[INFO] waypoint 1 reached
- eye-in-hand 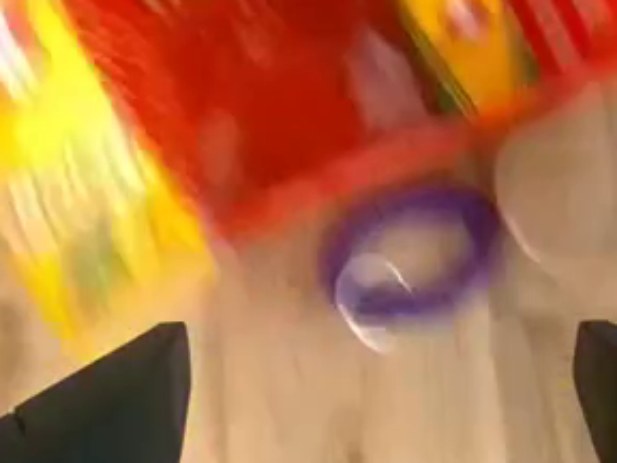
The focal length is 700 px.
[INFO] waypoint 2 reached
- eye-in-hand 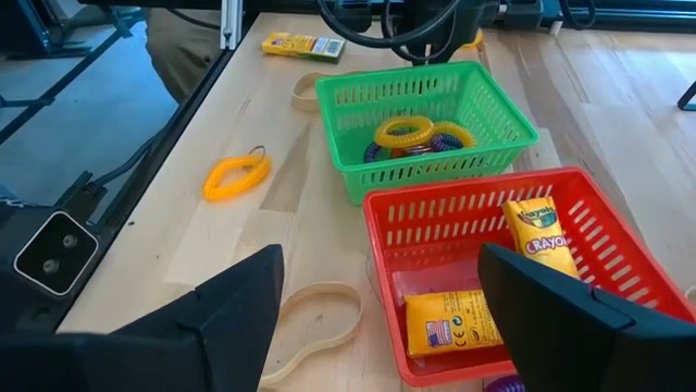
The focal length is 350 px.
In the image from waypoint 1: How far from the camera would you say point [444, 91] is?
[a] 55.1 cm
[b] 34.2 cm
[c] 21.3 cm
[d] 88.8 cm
[c] 21.3 cm
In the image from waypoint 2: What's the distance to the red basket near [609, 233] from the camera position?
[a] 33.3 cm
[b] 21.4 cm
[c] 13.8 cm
[b] 21.4 cm
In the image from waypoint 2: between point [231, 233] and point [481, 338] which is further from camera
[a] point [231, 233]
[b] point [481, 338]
[a] point [231, 233]
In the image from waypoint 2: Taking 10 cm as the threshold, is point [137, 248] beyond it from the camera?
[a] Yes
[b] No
[a] Yes
